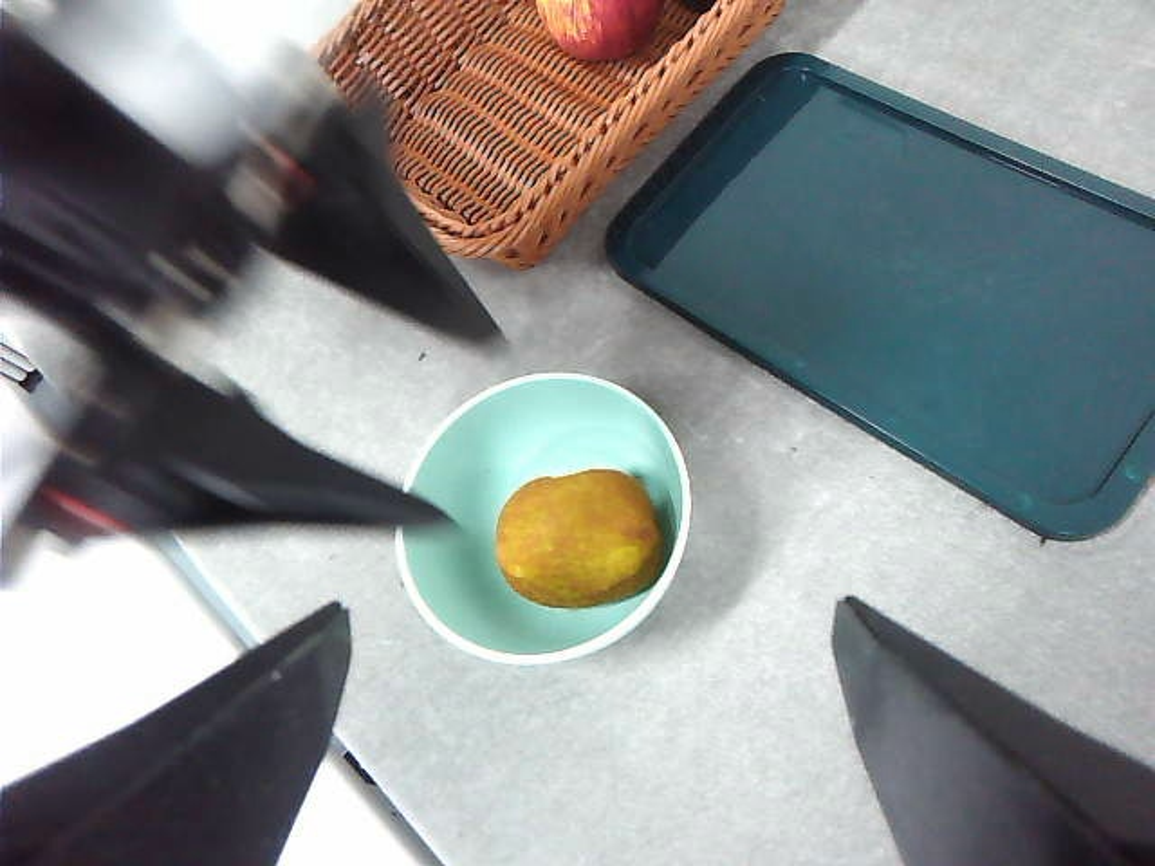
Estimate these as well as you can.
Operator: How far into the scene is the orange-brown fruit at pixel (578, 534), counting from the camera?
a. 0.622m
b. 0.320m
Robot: b
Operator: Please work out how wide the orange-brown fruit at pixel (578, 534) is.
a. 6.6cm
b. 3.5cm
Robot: a
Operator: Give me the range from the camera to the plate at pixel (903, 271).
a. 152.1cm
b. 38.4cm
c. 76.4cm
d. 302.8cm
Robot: b
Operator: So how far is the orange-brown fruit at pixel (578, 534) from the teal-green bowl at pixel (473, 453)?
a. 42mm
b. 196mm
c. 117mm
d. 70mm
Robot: d
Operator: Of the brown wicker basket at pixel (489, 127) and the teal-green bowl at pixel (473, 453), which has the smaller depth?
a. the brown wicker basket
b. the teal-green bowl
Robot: b
